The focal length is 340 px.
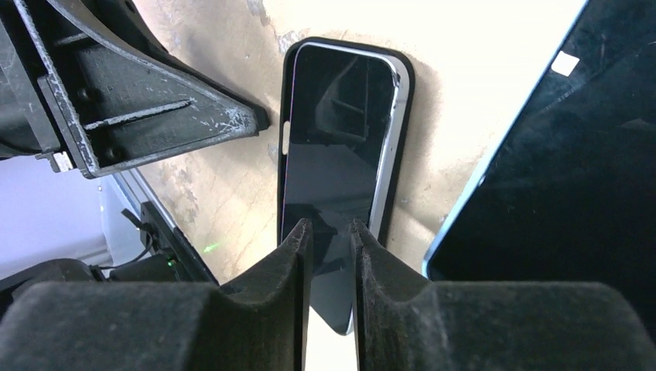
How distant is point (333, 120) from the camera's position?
16.2 centimetres

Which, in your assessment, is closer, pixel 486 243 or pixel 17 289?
pixel 486 243

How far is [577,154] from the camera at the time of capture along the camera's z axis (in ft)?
0.326

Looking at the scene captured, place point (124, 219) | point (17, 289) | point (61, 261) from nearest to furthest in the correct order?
point (17, 289) → point (61, 261) → point (124, 219)

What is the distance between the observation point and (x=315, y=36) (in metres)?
0.161

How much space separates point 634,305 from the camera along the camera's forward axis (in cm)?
9.8

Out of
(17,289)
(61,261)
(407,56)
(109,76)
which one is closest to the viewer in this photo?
(407,56)

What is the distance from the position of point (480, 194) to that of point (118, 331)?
0.384 ft

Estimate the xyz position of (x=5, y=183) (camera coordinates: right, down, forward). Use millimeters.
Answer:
(-466, -11, 470)

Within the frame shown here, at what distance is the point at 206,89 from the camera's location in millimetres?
167

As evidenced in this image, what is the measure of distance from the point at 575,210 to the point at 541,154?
0.020m

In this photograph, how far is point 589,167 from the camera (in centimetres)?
9.8

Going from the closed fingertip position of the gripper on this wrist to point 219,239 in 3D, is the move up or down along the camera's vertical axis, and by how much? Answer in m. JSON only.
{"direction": "down", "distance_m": 0.030}

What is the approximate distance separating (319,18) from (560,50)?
0.112 metres

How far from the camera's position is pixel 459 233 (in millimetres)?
131

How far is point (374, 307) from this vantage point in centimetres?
6.7

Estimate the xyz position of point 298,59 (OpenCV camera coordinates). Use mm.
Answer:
(-18, -66, 168)

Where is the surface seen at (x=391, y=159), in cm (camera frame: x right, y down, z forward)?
(2.5, -1.4, 14.8)

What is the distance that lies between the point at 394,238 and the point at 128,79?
0.502 feet

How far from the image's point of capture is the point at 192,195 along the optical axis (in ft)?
1.082

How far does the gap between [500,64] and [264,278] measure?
0.107 m

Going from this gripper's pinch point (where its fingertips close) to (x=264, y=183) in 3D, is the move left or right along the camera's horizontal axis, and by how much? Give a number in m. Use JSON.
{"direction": "left", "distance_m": 0.047}

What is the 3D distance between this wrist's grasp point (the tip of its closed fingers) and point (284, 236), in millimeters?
70

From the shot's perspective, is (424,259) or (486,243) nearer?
(486,243)

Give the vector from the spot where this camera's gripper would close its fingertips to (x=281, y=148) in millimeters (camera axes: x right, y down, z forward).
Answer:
(-30, -40, 48)

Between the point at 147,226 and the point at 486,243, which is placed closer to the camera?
the point at 486,243

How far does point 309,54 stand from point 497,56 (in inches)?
3.33
